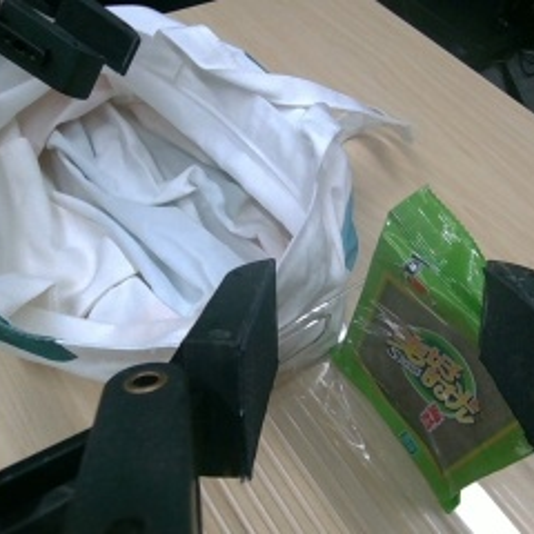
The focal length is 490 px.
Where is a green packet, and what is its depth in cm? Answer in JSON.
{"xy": [403, 354], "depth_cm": 25.3}
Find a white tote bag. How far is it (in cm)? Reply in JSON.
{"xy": [70, 212], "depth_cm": 34.7}
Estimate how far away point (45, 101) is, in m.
0.364
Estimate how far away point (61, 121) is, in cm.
36.8
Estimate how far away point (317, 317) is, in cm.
26.3
